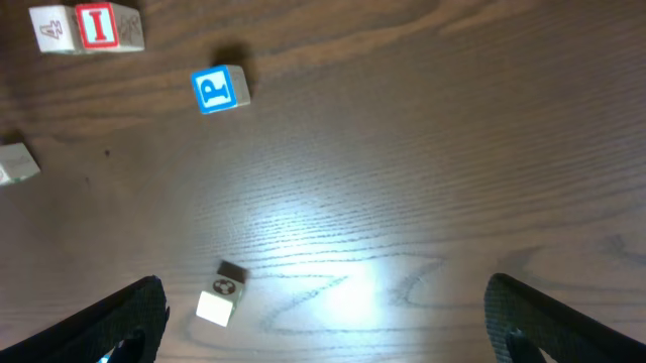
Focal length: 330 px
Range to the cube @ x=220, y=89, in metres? 0.235 metres or so.
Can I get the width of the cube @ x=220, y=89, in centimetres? About 3.8 centimetres across.
